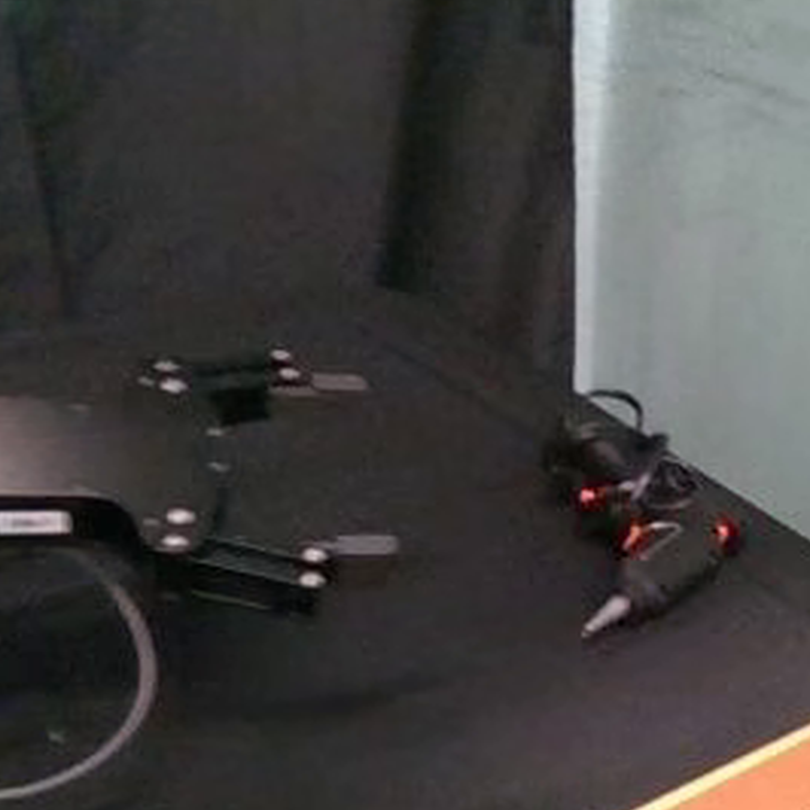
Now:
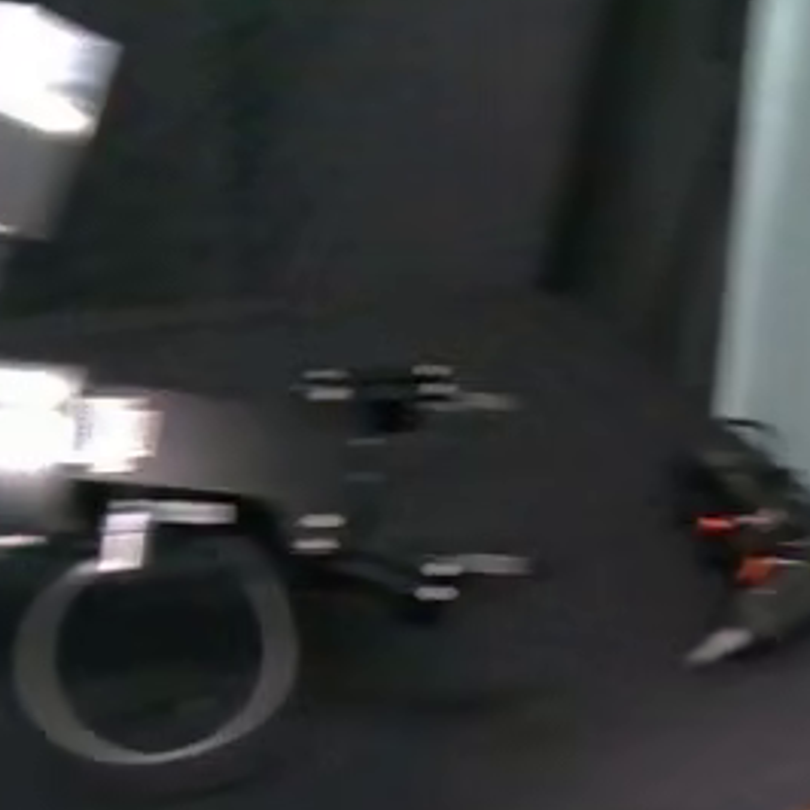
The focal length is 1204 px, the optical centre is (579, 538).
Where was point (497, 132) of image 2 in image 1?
[321, 128]
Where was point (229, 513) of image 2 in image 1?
[76, 518]
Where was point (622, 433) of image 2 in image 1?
[482, 418]
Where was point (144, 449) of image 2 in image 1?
out of view
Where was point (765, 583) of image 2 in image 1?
[646, 548]
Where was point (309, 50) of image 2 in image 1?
[113, 52]
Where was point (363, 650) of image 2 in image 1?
[235, 656]
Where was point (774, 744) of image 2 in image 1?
[674, 704]
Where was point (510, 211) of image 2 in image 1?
[342, 210]
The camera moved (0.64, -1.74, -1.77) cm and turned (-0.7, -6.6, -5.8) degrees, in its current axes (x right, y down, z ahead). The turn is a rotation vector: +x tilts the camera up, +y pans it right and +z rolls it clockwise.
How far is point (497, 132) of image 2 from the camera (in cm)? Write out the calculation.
In image 1: (321, 128)
Lens distortion: small
With the camera's turn undone = (321, 128) rotated by (0.7, 6.6, 5.8) degrees = (505, 101)
Shift in y = 101 - 132 = -31 px
Pixels from centre = 101 - 538 = -437 px
Depth = (focal length * move down - pixels from centre * move ahead) / shift = (1204 * (-1.74) - (-437) * (-1.77)) / (-31) = (-2094.96 - 773.49) / (-31) = -2868.45 / (-31) = 92.5 cm
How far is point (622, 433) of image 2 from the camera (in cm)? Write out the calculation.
In image 1: (482, 418)
Lens distortion: small
With the camera's turn undone = (482, 418) rotated by (0.7, 6.6, 5.8) degrees = (634, 401)
Shift in y = 401 - 433 = -32 px
Pixels from centre = 401 - 538 = -137 px
Depth = (focal length * move down - pixels from centre * move ahead) / shift = (1204 * (-1.74) - (-137) * (-1.77)) / (-32) = (-2094.96 - 242.49) / (-32) = -2337.45 / (-32) = 73.0 cm
